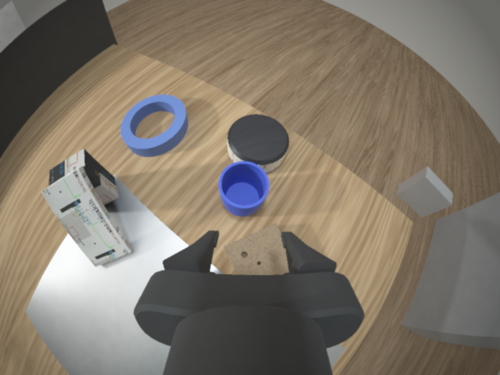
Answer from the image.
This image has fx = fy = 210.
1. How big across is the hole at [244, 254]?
0.7 cm.
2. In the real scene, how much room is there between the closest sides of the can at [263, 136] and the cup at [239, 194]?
1.1 cm.
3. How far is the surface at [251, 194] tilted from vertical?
90°.
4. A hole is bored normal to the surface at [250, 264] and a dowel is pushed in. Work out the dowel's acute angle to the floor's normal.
0°.
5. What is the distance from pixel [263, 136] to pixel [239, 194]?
8.4 cm.
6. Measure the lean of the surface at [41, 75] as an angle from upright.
0°.
